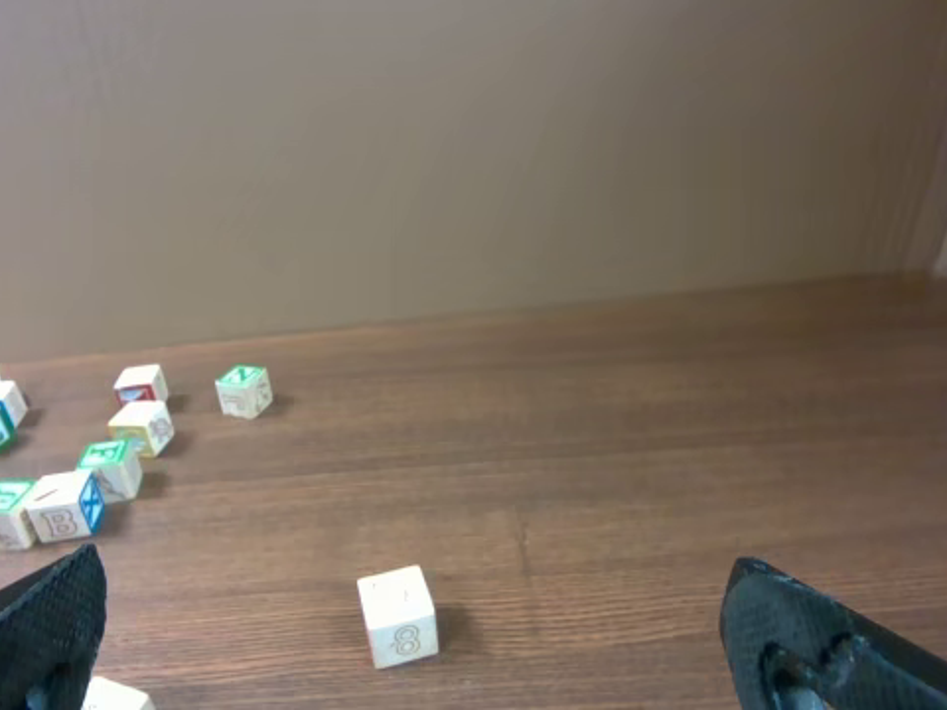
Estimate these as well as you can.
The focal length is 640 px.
(1) Approaching the green-faced cube at x=243, y=385 to sweep it apart from the pale cube at x=401, y=618: come at it from the left or right, in camera terms?
Solution: Right
(2) Setting something down next to the green-faced cube at x=243, y=385 but not between the pale cube at x=401, y=618 and the green-faced cube at x=243, y=385, which side of the green-faced cube at x=243, y=385 should it go, right or left?
Solution: Left
(3) Suppose you skip the pale cube at x=401, y=618 except when it is nearer the camera than the green-faced cube at x=243, y=385. Do you skip the pale cube at x=401, y=618?
Solution: No
